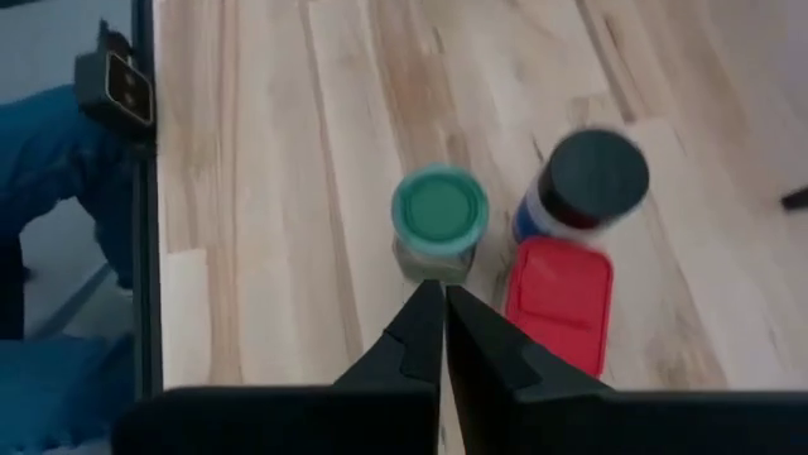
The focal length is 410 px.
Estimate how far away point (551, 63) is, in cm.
32.7
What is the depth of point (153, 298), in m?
0.296
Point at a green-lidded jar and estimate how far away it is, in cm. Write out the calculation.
Pixel: (438, 196)
Endpoints: (394, 223), (486, 223)
Size in pixels = 486 - 394 = 92 px
True size ≈ 4.2 cm
Depth = focal length · true size / size in pixels = 410 · 4.2 / 92 = 18.7 cm
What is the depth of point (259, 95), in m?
0.337
